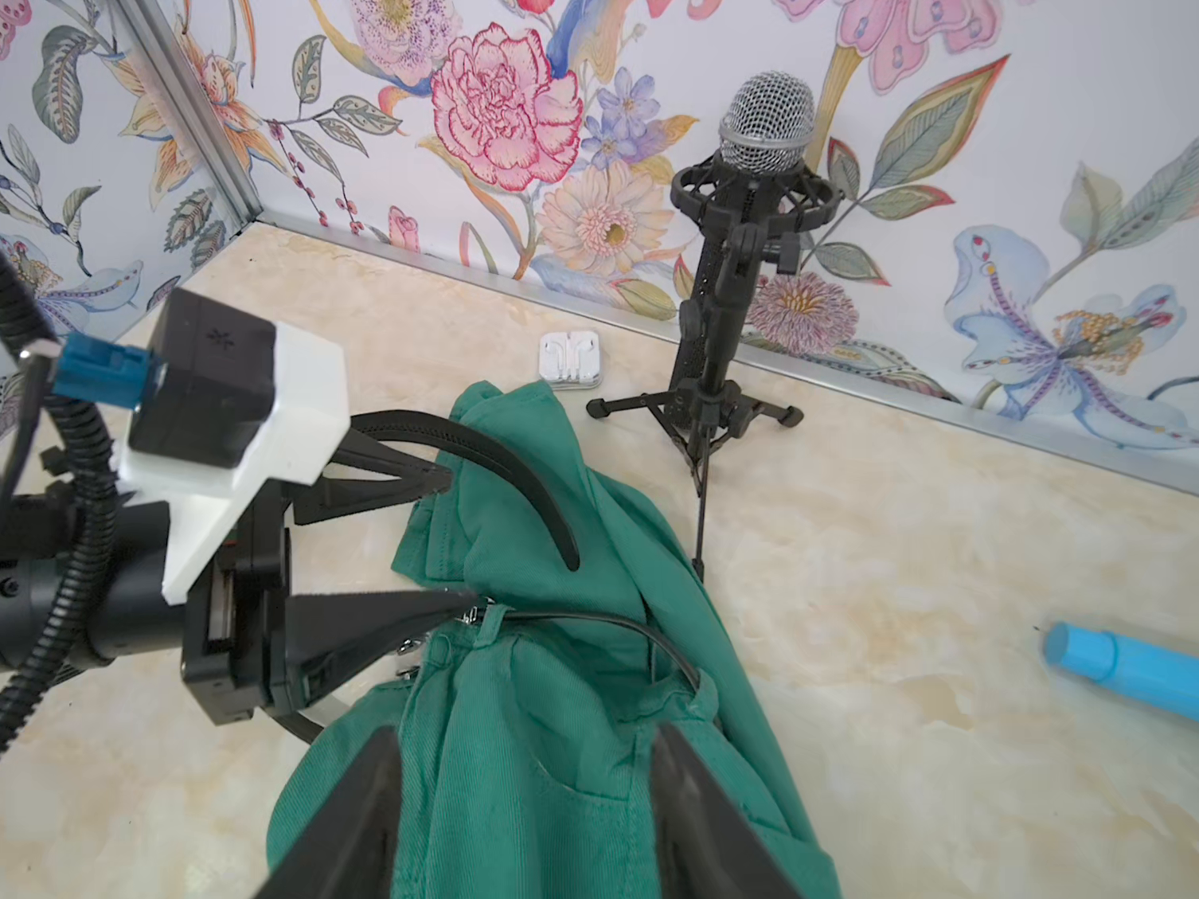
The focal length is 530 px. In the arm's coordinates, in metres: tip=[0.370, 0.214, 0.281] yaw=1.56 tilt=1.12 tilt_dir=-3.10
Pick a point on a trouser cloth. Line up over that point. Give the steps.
Trouser cloth: at (522, 786)
Where the gripper would land: (569, 845)
Gap right in the image ~ -0.019 m
Gap up in the image ~ 0.020 m
Image right, in the arm's axes = (cos(yaw), sin(yaw)) = (cos(1.56), sin(1.56)) = (0.011, 1.000)
Image up, in the arm's axes = (-sin(yaw), cos(yaw)) = (-1.000, 0.011)
Move = gap right * image right + gap up * image up = -0.019 * (0.011, 1.000) + 0.020 * (-1.000, 0.011) = (-0.020, -0.019) m
New position = tip + move = (0.370, 0.214) + (-0.020, -0.019) = (0.350, 0.195) m
Distance to move = sqrt((-0.020)**2 + (-0.019)**2) = 0.028 m
Already lined up (within 0.02 m)? 0.028 >= 0.02, so no
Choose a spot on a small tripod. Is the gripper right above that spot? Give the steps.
Small tripod: at (729, 316)
Where the gripper would land: (569, 845)
Gap right in the image ~ 0.104 m
Gap up in the image ~ 0.223 m
Image right, in the arm's axes = (cos(yaw), sin(yaw)) = (cos(1.56), sin(1.56)) = (0.011, 1.000)
Image up, in the arm's axes = (-sin(yaw), cos(yaw)) = (-1.000, 0.011)
Move = gap right * image right + gap up * image up = 0.104 * (0.011, 1.000) + 0.223 * (-1.000, 0.011) = (-0.222, 0.106) m
New position = tip + move = (0.370, 0.214) + (-0.222, 0.106) = (0.148, 0.320) m
Distance to move = sqrt((-0.222)**2 + 0.106**2) = 0.246 m
Lined up (within 0.02 m)? 0.246 >= 0.02, so no
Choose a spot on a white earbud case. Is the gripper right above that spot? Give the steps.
White earbud case: at (570, 360)
Where the gripper would land: (569, 845)
Gap right in the image ~ 0.015 m
Gap up in the image ~ 0.349 m
Image right, in the arm's axes = (cos(yaw), sin(yaw)) = (cos(1.56), sin(1.56)) = (0.011, 1.000)
Image up, in the arm's axes = (-sin(yaw), cos(yaw)) = (-1.000, 0.011)
Move = gap right * image right + gap up * image up = 0.015 * (0.011, 1.000) + 0.349 * (-1.000, 0.011) = (-0.349, 0.019) m
New position = tip + move = (0.370, 0.214) + (-0.349, 0.019) = (0.021, 0.233) m
Distance to move = sqrt((-0.349)**2 + 0.019**2) = 0.350 m
Lined up (within 0.02 m)? 0.350 >= 0.02, so no
